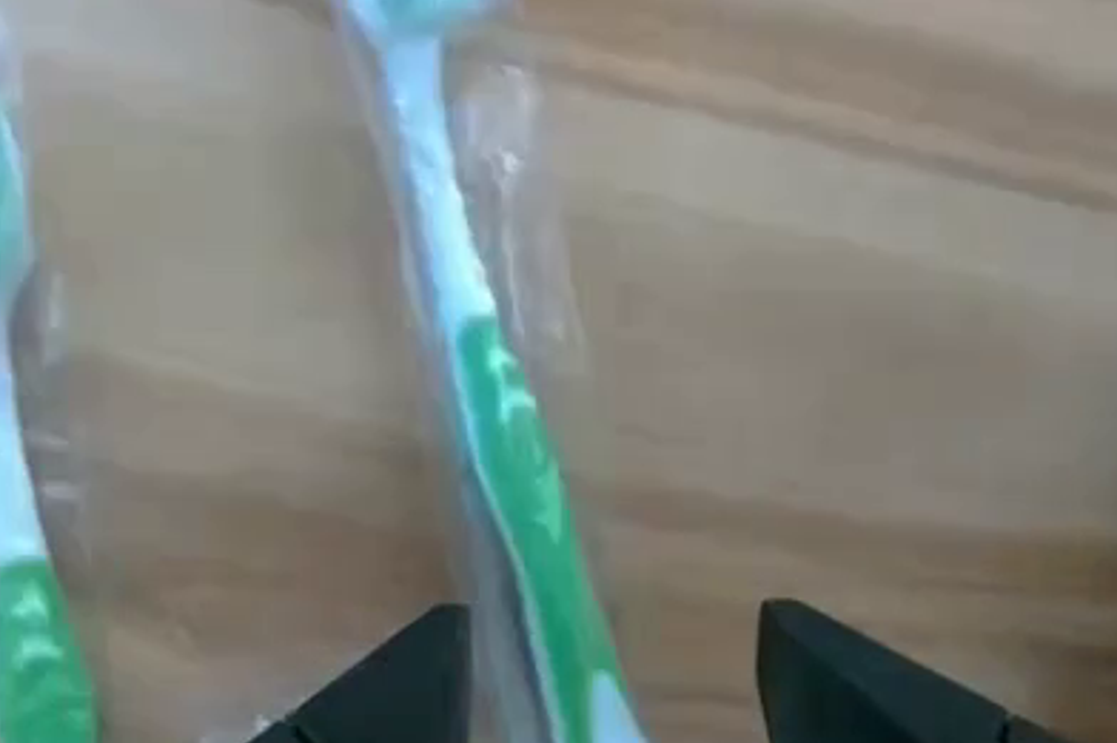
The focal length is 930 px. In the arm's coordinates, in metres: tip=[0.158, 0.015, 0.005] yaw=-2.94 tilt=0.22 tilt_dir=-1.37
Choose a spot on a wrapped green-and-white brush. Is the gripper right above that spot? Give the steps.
Wrapped green-and-white brush: at (522, 505)
Going straight down, the gripper lands at: (617, 584)
Offset right in the picture ≈ -0.013 m
Offset up in the picture ≈ 0.013 m
Picture right, in the arm's axes = (cos(yaw), sin(yaw)) = (cos(-2.94), sin(-2.94)) = (-0.980, -0.200)
Picture up, in the arm's axes = (-sin(yaw), cos(yaw)) = (0.200, -0.980)
Move = offset right * picture right + offset up * picture up = -0.013 * (-0.980, -0.200) + 0.013 * (0.200, -0.980) = (0.015, -0.010) m
Target = tip + move = (0.158, 0.015) + (0.015, -0.010) = (0.173, 0.005) m
Length of the move = sqrt(0.015^2 + (-0.010)^2) = 0.018 m
Lined up (within 0.02 m)? 0.018 < 0.02, so yes
